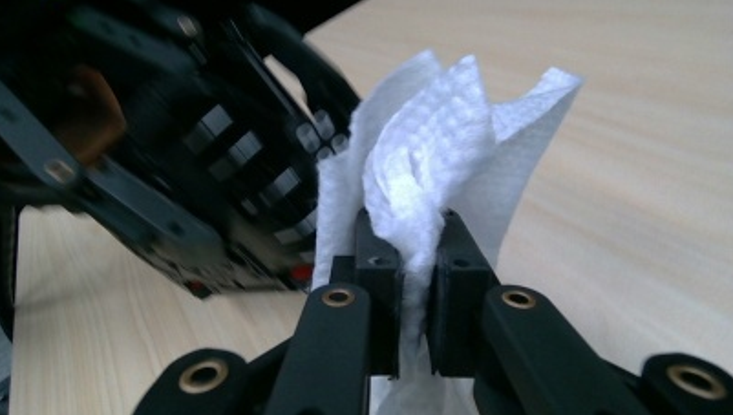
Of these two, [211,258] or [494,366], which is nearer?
[494,366]

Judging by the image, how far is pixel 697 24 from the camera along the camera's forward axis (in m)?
0.277

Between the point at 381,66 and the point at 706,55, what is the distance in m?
0.244

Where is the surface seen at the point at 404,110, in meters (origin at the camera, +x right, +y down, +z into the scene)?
(0.010, -0.024, 0.100)

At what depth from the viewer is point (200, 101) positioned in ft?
0.419

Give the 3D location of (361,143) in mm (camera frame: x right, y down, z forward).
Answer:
(-1, -17, 105)

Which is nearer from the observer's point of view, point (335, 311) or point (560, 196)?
point (335, 311)

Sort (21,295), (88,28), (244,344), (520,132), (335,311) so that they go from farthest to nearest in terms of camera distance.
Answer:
(21,295), (244,344), (88,28), (520,132), (335,311)

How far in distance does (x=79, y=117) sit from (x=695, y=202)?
0.916 feet

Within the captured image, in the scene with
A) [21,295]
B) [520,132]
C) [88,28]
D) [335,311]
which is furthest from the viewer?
[21,295]

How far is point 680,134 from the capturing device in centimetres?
21.4

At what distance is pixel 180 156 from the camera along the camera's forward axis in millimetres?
130

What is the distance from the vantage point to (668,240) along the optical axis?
176 millimetres

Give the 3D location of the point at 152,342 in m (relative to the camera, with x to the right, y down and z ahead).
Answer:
(-0.122, 0.077, 0.225)

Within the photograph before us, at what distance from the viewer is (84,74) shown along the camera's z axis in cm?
15.7

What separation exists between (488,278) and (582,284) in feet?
0.410

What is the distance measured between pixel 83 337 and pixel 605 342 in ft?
0.937

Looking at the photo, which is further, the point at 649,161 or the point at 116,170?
the point at 649,161

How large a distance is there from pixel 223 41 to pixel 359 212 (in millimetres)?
95

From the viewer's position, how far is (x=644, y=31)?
29.0 centimetres

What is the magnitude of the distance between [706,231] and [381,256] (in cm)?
17.4

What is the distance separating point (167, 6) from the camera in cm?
14.5

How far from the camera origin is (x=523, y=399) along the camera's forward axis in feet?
0.174
